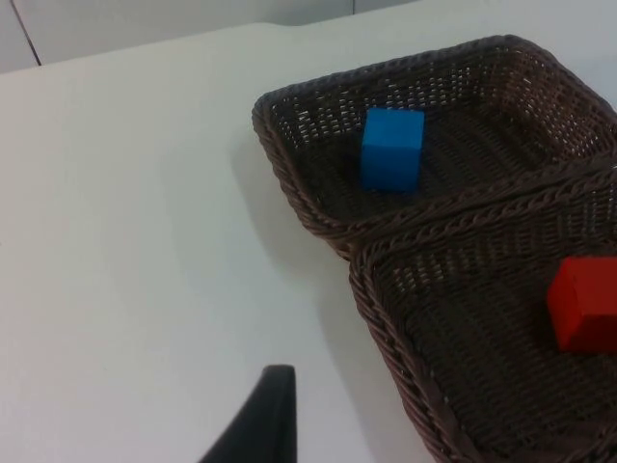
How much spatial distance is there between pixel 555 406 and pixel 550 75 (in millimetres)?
311

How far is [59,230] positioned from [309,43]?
368 millimetres

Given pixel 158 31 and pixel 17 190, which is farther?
pixel 158 31

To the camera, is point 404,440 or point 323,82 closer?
point 404,440

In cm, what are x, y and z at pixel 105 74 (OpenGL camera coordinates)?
(-23.6, 19.2, -68.3)

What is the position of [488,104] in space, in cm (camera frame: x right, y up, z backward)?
(17.8, 13.9, -60.1)

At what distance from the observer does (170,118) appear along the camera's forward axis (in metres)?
0.629

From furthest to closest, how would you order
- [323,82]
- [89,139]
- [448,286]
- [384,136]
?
[89,139]
[323,82]
[384,136]
[448,286]

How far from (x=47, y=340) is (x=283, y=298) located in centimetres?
18.2

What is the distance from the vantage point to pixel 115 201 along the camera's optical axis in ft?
1.804

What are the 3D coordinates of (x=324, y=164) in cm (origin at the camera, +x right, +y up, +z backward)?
(1.2, 7.3, -55.3)

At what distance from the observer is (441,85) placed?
58.1 cm

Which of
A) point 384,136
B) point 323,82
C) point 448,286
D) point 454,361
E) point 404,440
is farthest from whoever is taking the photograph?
point 323,82

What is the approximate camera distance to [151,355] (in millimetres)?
444

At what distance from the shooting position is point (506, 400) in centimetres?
40.4

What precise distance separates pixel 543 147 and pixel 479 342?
0.225 m

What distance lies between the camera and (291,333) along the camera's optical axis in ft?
1.482

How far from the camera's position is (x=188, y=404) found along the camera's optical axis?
0.417 metres

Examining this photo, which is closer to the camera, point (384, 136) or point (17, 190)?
point (384, 136)

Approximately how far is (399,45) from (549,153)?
0.803ft

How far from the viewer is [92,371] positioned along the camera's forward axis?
43.6 cm

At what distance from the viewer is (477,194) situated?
44.8cm

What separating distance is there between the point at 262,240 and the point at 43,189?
22.1cm
